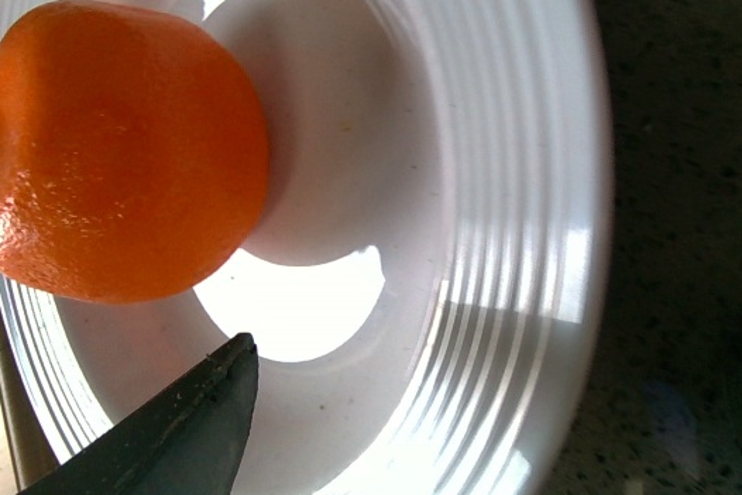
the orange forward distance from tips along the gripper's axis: 30 mm
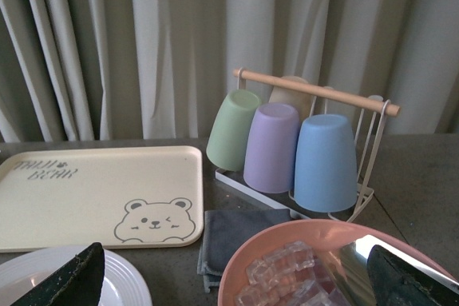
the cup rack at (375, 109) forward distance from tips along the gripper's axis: 296 mm
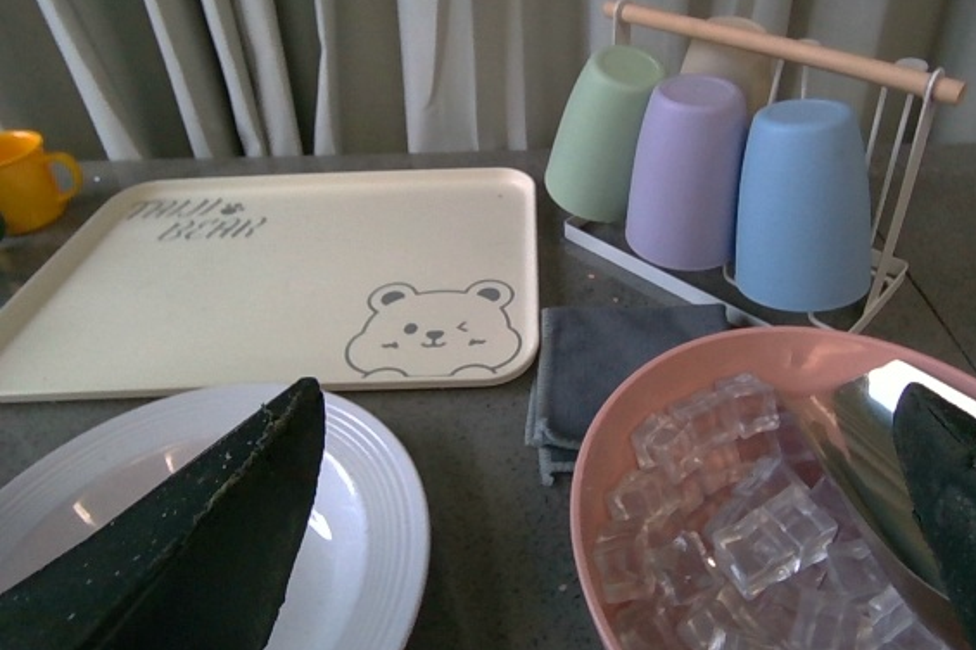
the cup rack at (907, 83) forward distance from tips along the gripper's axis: 299 mm
